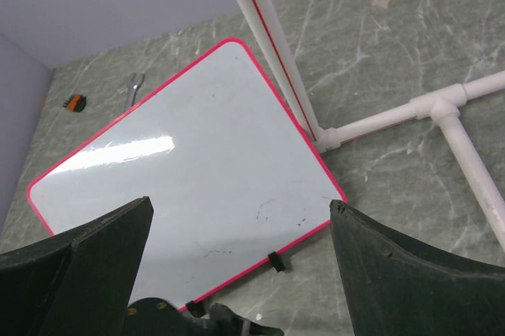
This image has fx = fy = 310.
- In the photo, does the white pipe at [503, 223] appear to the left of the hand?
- No
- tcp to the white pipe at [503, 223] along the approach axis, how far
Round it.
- 10 centimeters
